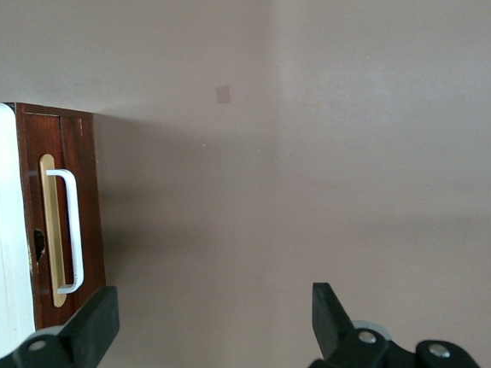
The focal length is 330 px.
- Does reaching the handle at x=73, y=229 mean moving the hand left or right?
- Left.
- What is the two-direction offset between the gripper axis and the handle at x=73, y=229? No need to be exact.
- Left: 0.20 m; down: 0.07 m.
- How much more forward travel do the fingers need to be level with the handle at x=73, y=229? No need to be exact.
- 0.27 m.
